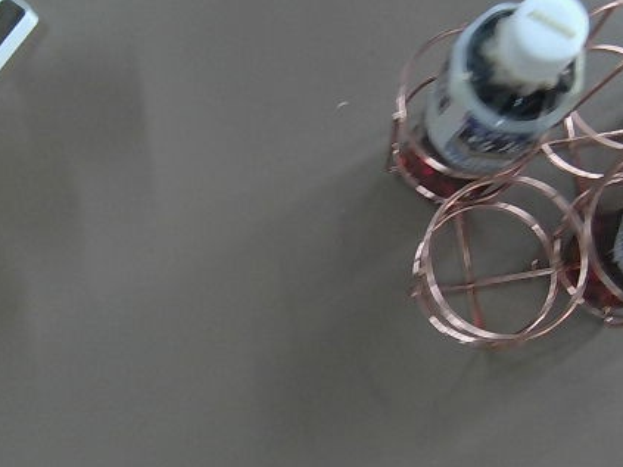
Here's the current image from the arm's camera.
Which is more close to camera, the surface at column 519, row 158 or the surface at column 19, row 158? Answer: Between the surface at column 519, row 158 and the surface at column 19, row 158, the lens is nearest to the surface at column 519, row 158.
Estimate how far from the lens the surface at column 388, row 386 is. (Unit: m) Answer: The camera depth at the surface at column 388, row 386 is 0.451m.
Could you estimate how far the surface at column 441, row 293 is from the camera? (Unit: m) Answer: Along the camera's viewing axis, the surface at column 441, row 293 is 0.462m out.
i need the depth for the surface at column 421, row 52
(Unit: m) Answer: From the viewpoint of this photo, the surface at column 421, row 52 is 0.497m away.
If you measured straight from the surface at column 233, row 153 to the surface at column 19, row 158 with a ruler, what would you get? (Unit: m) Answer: The real-world distance between the surface at column 233, row 153 and the surface at column 19, row 158 is approximately 0.152m.
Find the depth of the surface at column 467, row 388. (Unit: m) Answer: Seen from the camera, the surface at column 467, row 388 lies at a depth of 0.447m.
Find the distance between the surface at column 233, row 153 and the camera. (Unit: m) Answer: The estimated depth of the surface at column 233, row 153 from the camera is 0.492m.
